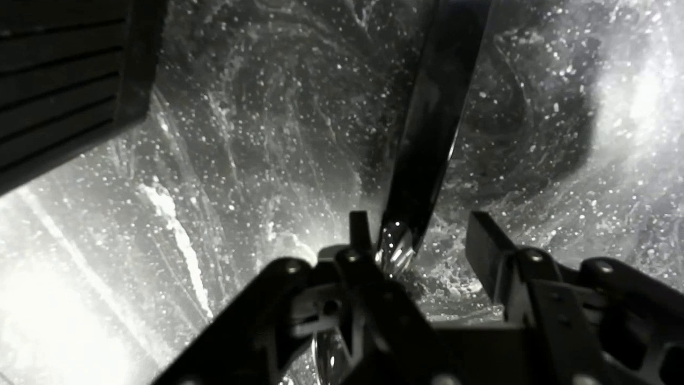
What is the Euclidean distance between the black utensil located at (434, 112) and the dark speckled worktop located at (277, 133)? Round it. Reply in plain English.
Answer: About 7 cm, straight-line.
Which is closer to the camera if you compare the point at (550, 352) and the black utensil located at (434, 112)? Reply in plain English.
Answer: It's the point at (550, 352).
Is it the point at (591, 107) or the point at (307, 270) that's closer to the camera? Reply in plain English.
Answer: The point at (307, 270).
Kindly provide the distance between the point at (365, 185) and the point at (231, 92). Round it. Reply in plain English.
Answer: Looks like 7 cm.
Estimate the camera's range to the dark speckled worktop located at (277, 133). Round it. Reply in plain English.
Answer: The camera is 18 cm from the dark speckled worktop located at (277, 133).
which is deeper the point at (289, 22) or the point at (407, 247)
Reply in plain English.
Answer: The point at (407, 247) lies farther out.
